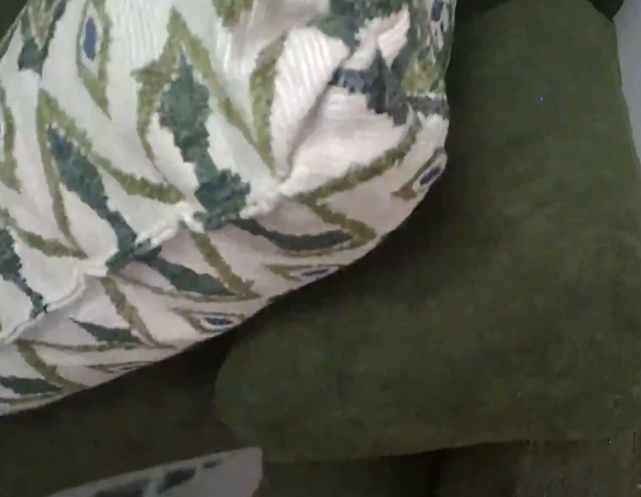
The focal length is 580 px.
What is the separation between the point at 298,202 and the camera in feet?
0.692

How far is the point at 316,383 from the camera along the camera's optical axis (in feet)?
1.093

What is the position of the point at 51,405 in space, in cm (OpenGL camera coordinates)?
(-19.8, -11.1, -43.5)

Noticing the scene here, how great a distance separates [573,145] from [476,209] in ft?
0.269

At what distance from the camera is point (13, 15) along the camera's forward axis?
74.7 centimetres

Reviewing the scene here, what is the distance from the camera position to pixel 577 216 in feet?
0.970

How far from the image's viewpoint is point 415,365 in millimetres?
301

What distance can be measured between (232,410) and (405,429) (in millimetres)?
109

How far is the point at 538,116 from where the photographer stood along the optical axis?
1.212 ft

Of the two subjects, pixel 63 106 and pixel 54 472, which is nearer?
pixel 63 106

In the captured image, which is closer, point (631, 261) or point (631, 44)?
point (631, 261)

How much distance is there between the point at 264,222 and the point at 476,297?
12.3 centimetres

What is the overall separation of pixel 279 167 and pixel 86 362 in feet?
0.652

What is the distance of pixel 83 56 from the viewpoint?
9.12 inches

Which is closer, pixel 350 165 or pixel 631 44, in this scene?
pixel 350 165

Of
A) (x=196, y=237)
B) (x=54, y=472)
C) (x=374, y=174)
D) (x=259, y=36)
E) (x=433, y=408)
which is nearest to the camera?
(x=259, y=36)

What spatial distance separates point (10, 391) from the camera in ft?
1.184

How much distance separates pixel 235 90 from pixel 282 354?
188 millimetres

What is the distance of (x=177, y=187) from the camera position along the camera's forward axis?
221mm

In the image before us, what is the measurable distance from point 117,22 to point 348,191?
10.3cm

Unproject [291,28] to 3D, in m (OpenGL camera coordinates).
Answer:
(-0.011, 0.073, -0.199)

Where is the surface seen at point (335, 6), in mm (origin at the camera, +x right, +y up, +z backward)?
(4, 84, -205)

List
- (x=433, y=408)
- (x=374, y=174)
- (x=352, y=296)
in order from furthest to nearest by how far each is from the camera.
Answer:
(x=352, y=296) → (x=433, y=408) → (x=374, y=174)
